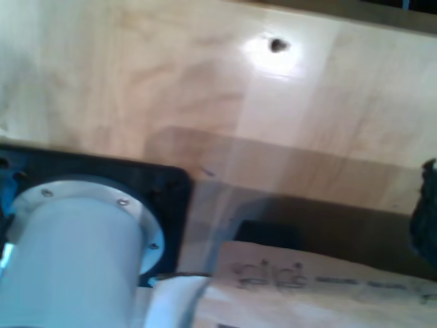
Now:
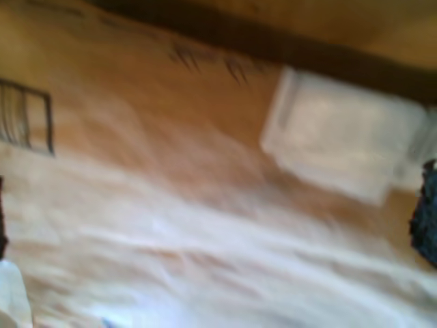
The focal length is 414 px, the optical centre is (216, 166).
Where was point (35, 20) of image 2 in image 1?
[333, 297]
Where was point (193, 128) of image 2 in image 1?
out of view
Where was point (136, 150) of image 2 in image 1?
out of view
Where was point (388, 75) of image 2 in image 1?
out of view
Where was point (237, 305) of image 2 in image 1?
out of view
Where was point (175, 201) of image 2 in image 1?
out of view
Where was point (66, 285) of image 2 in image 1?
out of view
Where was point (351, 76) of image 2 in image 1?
out of view
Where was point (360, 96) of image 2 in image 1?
out of view
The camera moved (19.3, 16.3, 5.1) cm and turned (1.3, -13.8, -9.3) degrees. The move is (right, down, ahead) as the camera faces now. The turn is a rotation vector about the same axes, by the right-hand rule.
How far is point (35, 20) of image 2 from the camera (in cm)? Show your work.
Same point in image 1: (333, 297)
Lens distortion: small
With the camera's turn undone = (333, 297) rotated by (-1.3, 13.8, 9.3) degrees = (425, 349)
Disparity in x = 425 - 35 = 390 px
Pixels from centre = 425 - 216 = 209 px
Depth = (focal length * move right - pixels from centre * move ahead) / disparity = (414 * 19.3 - 209 * 5.1) / 390 = (7990.2 - 1065.9) / 390 = 6924.3 / 390 = 17.8 cm
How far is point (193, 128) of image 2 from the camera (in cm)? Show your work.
Same point in image 1: out of view, so can't triangulate
Depth by eye: about 18.3 cm
